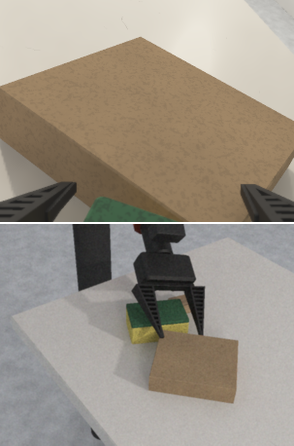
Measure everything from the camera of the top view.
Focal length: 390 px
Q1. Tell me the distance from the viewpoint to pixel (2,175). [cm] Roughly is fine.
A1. 18 cm

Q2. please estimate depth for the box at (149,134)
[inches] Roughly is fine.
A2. 7 in

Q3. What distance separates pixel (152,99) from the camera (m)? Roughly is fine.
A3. 0.20 m

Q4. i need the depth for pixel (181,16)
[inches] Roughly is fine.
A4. 15 in

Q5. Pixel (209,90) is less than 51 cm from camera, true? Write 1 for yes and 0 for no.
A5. 1

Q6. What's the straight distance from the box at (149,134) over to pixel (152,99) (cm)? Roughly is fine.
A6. 3 cm

